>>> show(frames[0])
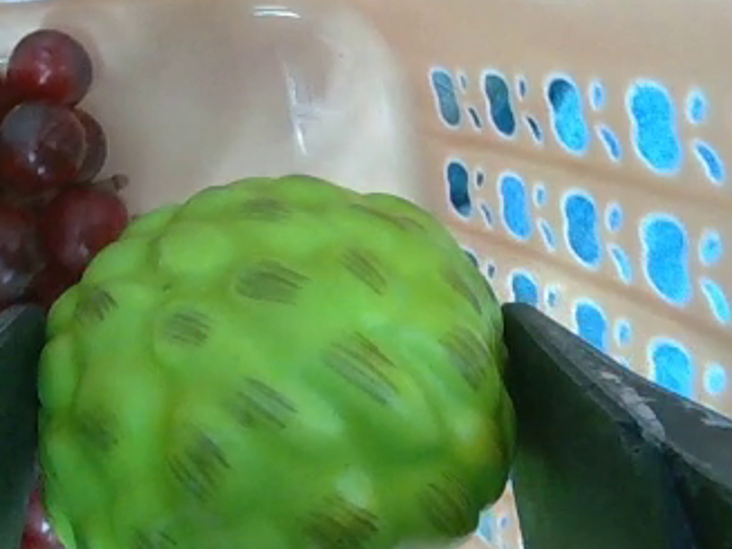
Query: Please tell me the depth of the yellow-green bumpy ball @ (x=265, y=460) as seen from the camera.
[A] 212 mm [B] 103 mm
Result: [B]
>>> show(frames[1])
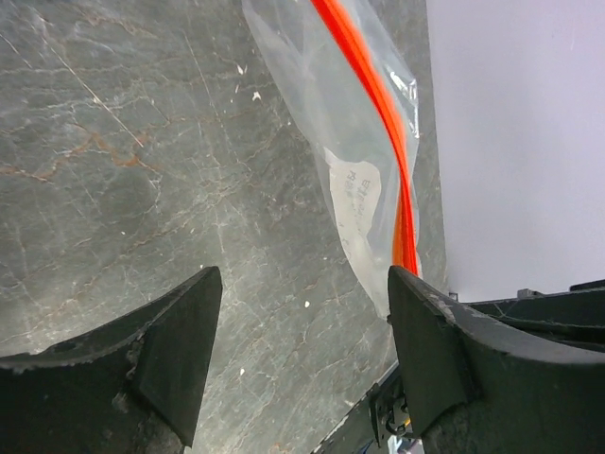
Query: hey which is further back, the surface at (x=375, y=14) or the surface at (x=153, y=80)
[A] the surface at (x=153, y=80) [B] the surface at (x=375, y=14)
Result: [B]
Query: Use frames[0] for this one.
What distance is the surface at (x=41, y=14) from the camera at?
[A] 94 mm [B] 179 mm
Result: [B]
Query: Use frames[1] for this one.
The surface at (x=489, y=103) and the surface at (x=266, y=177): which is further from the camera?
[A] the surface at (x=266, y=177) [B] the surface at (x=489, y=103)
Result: [B]
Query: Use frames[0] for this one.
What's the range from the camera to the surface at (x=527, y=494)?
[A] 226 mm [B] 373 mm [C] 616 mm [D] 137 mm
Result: [D]
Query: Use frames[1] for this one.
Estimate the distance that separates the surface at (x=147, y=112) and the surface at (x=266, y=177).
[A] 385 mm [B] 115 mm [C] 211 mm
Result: [B]
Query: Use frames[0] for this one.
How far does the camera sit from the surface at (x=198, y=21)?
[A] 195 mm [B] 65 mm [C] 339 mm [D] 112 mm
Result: [A]
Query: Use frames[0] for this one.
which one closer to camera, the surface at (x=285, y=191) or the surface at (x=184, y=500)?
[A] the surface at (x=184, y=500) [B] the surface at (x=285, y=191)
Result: [A]
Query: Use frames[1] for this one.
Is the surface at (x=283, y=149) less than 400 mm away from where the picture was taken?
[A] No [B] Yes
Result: [B]
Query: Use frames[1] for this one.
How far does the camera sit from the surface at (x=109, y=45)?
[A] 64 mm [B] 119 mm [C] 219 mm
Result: [C]
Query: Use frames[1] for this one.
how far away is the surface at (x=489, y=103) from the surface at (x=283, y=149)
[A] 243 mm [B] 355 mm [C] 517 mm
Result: [C]
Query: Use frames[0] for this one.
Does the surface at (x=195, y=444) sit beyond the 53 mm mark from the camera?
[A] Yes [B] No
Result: [A]
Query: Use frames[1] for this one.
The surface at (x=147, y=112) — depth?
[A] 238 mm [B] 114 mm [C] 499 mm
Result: [A]
